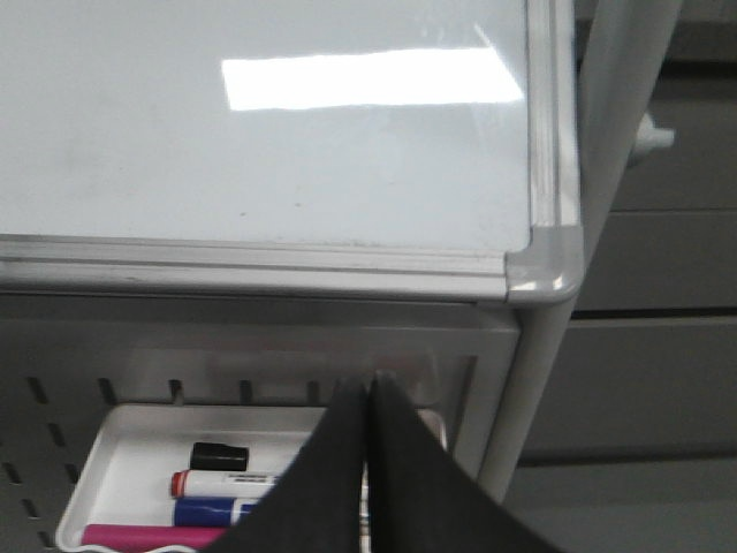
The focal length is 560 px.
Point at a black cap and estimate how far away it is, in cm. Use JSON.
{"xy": [218, 456], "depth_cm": 32.7}
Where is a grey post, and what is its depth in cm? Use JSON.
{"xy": [599, 172], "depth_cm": 23.4}
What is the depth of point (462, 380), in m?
0.33
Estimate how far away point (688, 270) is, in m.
0.78
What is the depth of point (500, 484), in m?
0.37
